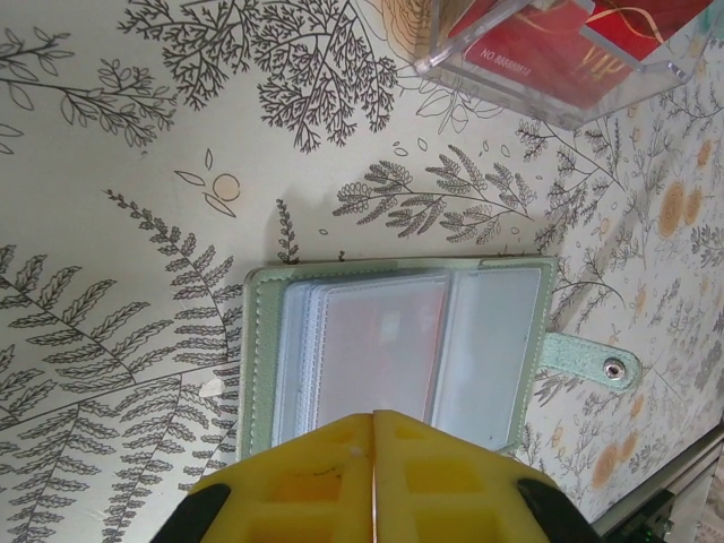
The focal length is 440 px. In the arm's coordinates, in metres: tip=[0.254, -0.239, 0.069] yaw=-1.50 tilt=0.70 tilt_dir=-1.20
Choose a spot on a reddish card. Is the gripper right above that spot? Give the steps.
Reddish card: at (379, 341)
Going straight down, the gripper lands at: (273, 359)
Gap right in the picture ≈ 0.037 m
Gap up in the picture ≈ -0.004 m
Picture right, in the arm's axes = (cos(yaw), sin(yaw)) = (cos(-1.50), sin(-1.50)) = (0.071, -0.997)
Picture up, in the arm's axes = (-sin(yaw), cos(yaw)) = (0.997, 0.071)
Move = gap right × picture right + gap up × picture up = 0.037 × (0.071, -0.997) + (-0.004) × (0.997, 0.071) = (-0.001, -0.037) m
Goal = tip + move = (0.254, -0.239) + (-0.001, -0.037) = (0.253, -0.276) m
Length of the move = √((-0.001)² + (-0.037)²) = 0.037 m
Lined up (within 0.02 m)? 0.037 ≥ 0.02, so no
